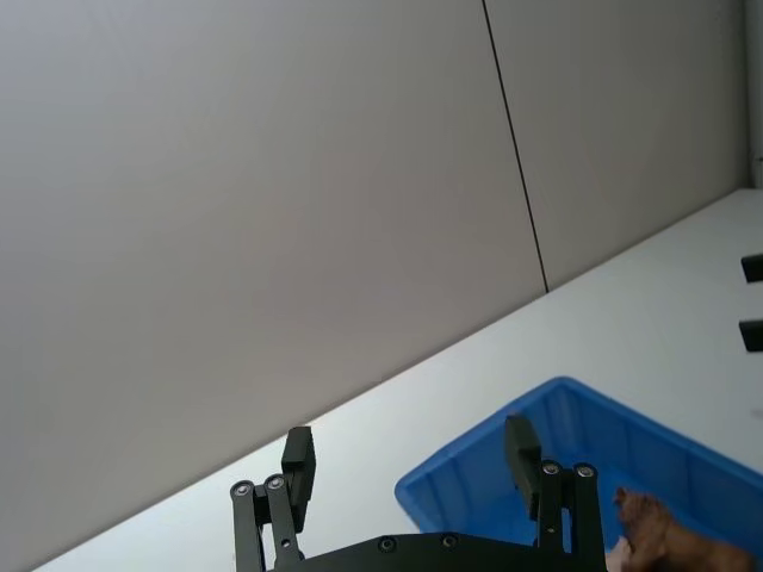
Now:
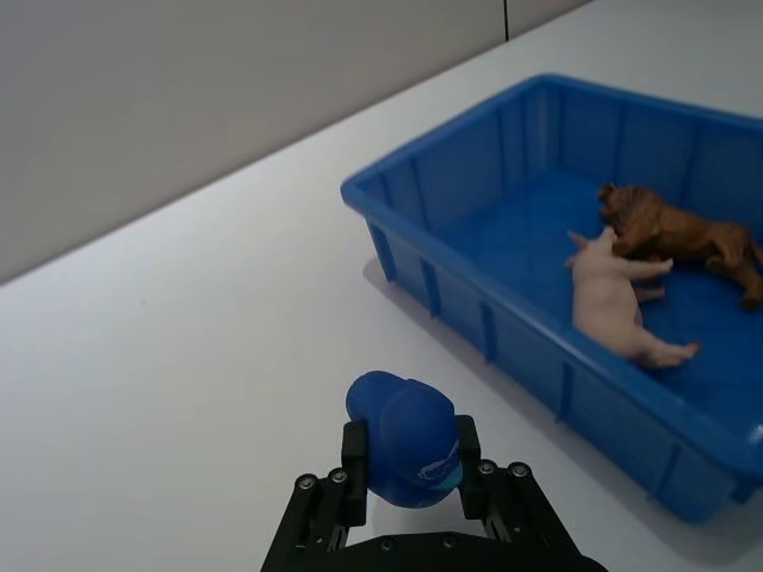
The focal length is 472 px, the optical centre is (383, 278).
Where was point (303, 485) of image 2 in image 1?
on the gripper
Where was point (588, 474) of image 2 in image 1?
out of view
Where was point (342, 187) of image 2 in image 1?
[396, 490]
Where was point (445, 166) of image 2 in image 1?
[481, 460]
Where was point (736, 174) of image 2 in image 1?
[728, 502]
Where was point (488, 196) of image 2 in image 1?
hidden
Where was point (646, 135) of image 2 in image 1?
[649, 448]
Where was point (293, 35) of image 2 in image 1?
[367, 312]
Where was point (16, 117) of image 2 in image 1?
[161, 392]
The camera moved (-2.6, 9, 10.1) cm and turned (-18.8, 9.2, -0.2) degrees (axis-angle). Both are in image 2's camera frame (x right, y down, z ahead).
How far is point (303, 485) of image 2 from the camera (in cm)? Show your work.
Same point in image 1: it moves with the camera, so can't triangulate
Depth by eye: about 14.9 cm
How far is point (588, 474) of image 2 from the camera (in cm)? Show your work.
Same point in image 1: out of view, so can't triangulate
Depth by eye: about 19.8 cm
